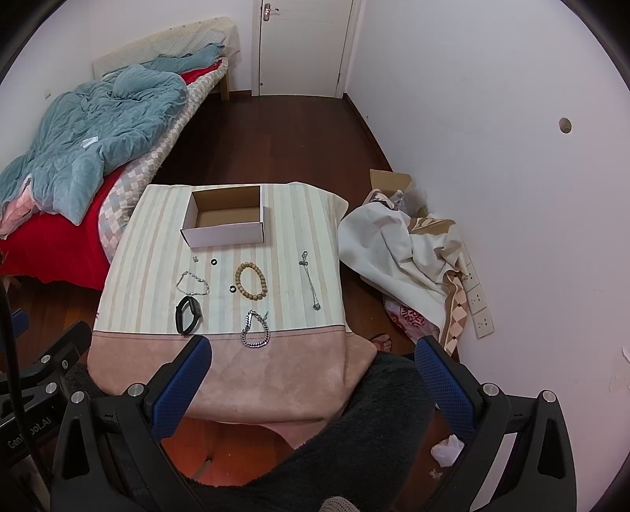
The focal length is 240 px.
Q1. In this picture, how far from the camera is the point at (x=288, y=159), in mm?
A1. 1435 mm

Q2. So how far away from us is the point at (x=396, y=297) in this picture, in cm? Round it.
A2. 83 cm

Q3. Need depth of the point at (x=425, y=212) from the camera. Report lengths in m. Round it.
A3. 1.03 m

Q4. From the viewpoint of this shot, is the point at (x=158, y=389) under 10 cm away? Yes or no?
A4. yes

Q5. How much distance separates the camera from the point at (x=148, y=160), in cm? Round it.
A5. 69 cm

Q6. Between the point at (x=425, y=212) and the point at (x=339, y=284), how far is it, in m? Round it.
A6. 0.75 m

